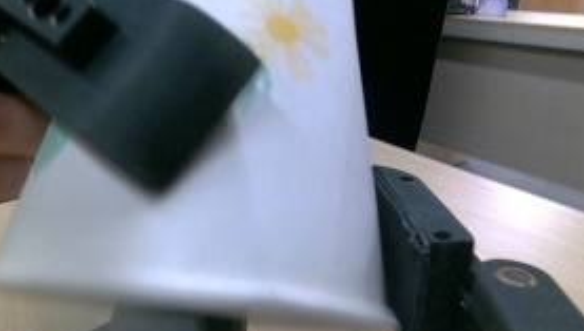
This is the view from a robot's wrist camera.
Prompt: am i right that pixel (572,182) is further from camera than pixel (488,245)
True or false?
Response: true

Prompt: am i right that pixel (386,104) is further from camera than pixel (24,308)
True or false?
Response: true

Prompt: am i right that pixel (3,308) is further from camera than pixel (534,285)
True or false?
Response: true

